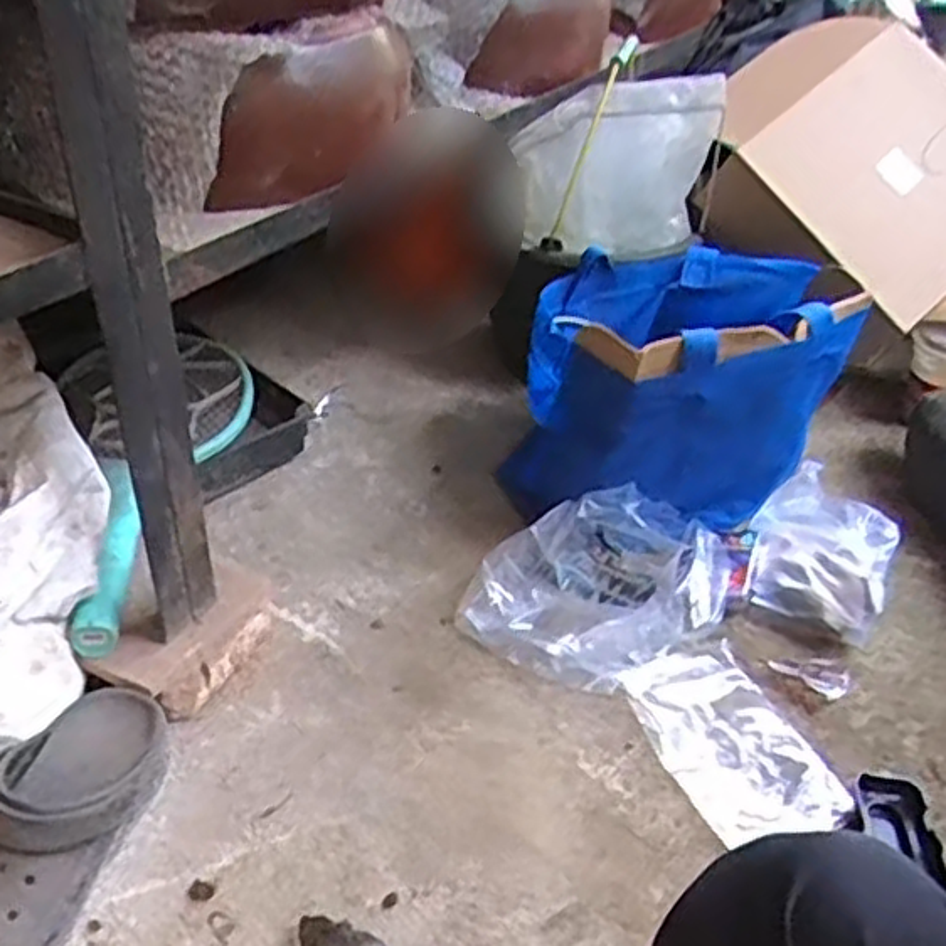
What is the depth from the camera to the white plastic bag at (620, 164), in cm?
102.0
